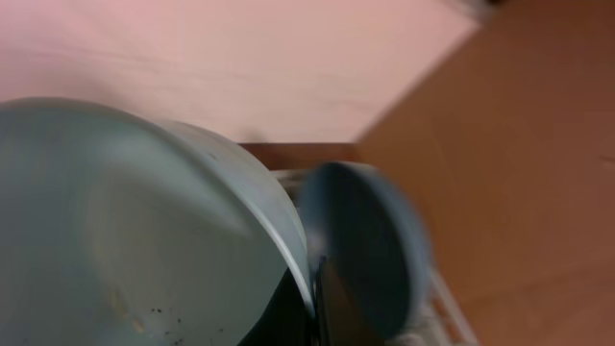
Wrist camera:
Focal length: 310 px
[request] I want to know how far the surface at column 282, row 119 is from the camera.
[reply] ~51.9 centimeters
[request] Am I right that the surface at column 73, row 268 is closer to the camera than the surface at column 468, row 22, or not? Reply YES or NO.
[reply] YES
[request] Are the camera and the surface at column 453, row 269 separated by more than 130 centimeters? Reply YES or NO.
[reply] NO
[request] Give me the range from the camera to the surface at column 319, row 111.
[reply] ~54.6 centimeters
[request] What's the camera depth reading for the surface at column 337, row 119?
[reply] ~59.5 centimeters
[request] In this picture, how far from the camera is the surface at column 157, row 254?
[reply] ~13.9 centimeters
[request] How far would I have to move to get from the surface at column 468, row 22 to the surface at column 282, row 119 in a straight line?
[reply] ~34.6 centimeters
